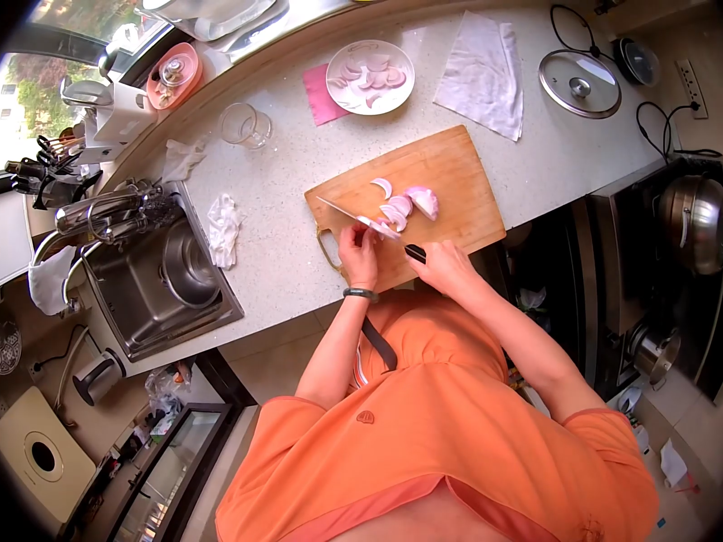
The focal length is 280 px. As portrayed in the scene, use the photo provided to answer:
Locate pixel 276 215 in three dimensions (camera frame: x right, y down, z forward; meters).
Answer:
(-0.185, -0.119, 0.574)

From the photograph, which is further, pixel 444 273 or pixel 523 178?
pixel 523 178

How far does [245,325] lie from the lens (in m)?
0.66

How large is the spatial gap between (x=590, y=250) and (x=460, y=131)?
1.641 feet

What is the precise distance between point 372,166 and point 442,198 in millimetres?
152

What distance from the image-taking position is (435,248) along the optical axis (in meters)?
0.43

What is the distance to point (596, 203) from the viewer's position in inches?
19.21

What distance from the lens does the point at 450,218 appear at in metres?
0.54

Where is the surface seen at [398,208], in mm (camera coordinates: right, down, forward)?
(70, -121, 526)

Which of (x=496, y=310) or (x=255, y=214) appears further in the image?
(x=255, y=214)

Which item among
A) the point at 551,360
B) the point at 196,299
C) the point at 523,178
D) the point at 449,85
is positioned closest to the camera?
the point at 551,360

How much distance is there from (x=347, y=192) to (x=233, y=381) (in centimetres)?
185.4

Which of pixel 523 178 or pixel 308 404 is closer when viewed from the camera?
pixel 308 404

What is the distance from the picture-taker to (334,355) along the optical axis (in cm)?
43.6

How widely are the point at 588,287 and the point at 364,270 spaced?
2.320 feet

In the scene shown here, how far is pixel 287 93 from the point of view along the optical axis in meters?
0.50

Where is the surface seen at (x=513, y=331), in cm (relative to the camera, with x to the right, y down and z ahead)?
(22.2, 9.1, 36.1)

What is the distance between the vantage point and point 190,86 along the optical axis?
406 millimetres

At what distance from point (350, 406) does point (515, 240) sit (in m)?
1.07

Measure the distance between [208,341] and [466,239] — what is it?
0.72m

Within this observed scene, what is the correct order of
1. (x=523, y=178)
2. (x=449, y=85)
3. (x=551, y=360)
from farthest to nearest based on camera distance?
(x=523, y=178) > (x=449, y=85) > (x=551, y=360)

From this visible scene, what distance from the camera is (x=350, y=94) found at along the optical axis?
1.556ft

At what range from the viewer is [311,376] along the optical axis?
16.50 inches
